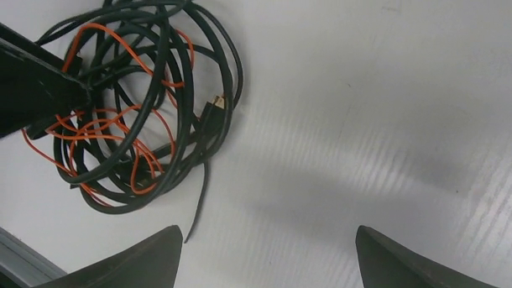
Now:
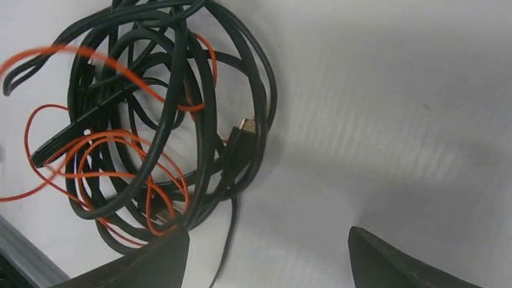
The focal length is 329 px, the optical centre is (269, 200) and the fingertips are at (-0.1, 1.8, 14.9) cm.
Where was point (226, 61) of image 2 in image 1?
[201, 52]
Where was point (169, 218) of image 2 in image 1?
[149, 181]
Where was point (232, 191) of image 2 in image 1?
[204, 156]
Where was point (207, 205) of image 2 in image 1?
[182, 170]
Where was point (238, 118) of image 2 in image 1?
[210, 97]
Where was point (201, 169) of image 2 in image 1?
[179, 141]
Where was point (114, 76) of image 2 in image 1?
[102, 65]
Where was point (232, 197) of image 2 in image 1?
[204, 162]
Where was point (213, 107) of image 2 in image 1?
[191, 87]
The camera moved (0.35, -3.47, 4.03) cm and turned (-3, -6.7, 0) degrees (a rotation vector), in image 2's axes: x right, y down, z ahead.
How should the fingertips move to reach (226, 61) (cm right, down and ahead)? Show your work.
Same point in image 1: (201, 52)
Lens distortion: small
Without the rotation = (201, 52) rotated by (3, 6.7, 0) degrees = (239, 34)
Disparity in y = 34 - 61 = -27 px
Pixels from centre = 34 - 200 = -166 px
Depth = (focal length * move down - pixels from centre * move ahead) / disparity = (329 * (-3.47) - (-166) * 4.03) / (-27) = (-1141.63 - (-668.98)) / (-27) = -472.65 / (-27) = 17.5 cm
Right of the camera = (x - centre x) * depth / focal length = (226 - 269) * 17.5 / 329 = -2.3 cm
Down from the camera = (y - centre y) * depth / focal length = (61 - 200) * 17.5 / 329 = -7.4 cm
Offset = (right, down, depth) - fingertips = (-2.3, -7.4, 17.5) - (-0.1, 1.8, 14.9) = (-2.2, -9.2, 2.6) cm
Is that point where the fingertips would close? no
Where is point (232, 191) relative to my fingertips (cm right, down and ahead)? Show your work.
Same point in image 1: (204, 156)
Lens distortion: small
Without the rotation = (204, 156) rotated by (3, 6.7, 0) degrees = (243, 139)
Disparity in y = 139 - 191 = -52 px
Pixels from centre = 139 - 200 = -61 px
Depth = (focal length * move down - pixels from centre * move ahead) / disparity = (329 * (-3.47) - (-61) * 4.03) / (-52) = (-1141.63 - (-245.83)) / (-52) = -895.8 / (-52) = 17.2 cm
Right of the camera = (x - centre x) * depth / focal length = (232 - 269) * 17.2 / 329 = -1.9 cm
Down from the camera = (y - centre y) * depth / focal length = (191 - 200) * 17.2 / 329 = -0.5 cm
Offset = (right, down, depth) - fingertips = (-1.9, -0.5, 17.2) - (-0.1, 1.8, 14.9) = (-1.8, -2.3, 2.3) cm
Is that point where the fingertips would close? no
